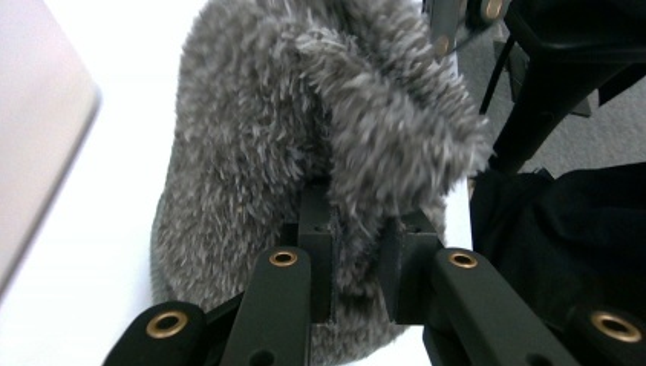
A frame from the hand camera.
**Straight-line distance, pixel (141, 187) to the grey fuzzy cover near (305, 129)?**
19.5 cm

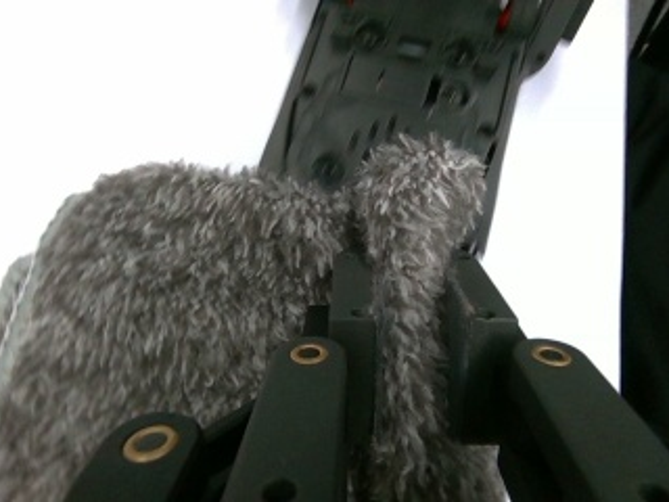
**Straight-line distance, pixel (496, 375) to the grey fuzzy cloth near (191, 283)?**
6.1 cm

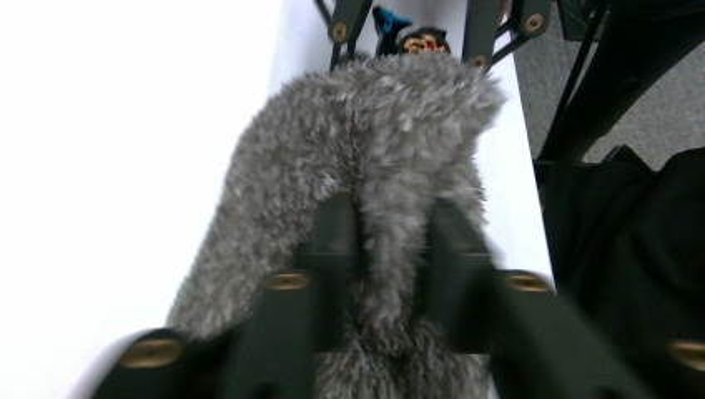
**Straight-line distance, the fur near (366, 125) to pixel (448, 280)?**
4.6 cm

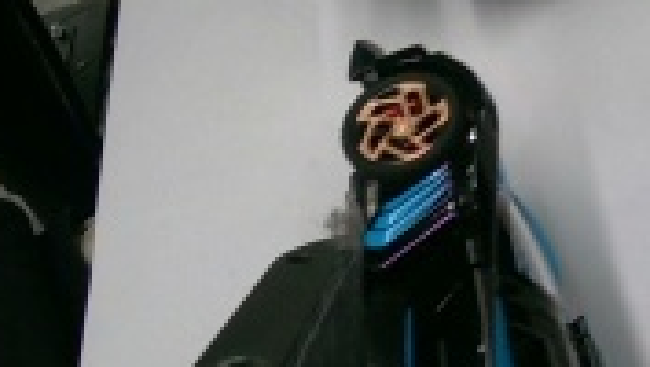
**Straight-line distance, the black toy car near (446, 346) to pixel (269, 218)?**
11.8 cm

